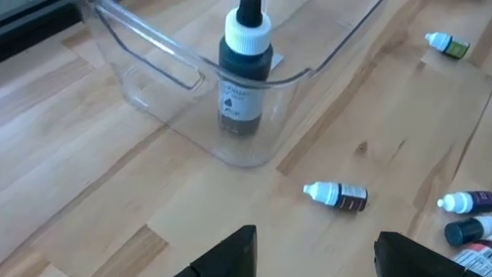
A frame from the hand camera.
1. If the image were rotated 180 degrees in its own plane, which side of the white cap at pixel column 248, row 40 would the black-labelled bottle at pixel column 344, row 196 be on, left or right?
left
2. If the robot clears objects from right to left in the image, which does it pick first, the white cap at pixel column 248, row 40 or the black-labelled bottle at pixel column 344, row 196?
the black-labelled bottle
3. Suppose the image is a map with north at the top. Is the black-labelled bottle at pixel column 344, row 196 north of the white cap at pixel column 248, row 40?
no
